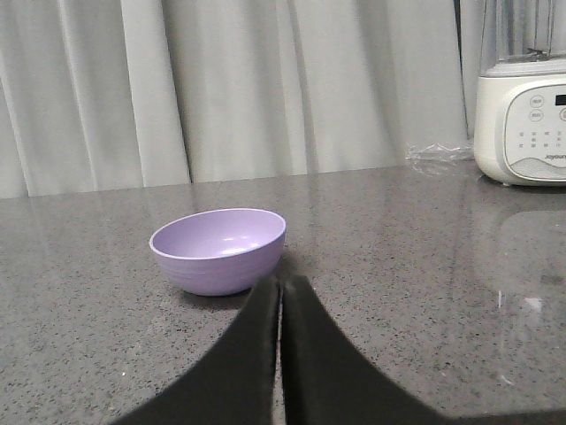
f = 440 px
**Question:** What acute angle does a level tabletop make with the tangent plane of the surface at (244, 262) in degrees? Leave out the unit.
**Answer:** 78

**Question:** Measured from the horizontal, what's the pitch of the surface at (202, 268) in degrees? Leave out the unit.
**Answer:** 79

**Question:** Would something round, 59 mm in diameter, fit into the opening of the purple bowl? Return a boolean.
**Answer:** True

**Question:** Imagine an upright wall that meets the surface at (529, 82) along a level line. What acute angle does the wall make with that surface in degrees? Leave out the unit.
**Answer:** 43

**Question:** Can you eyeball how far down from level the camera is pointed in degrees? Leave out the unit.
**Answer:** 18

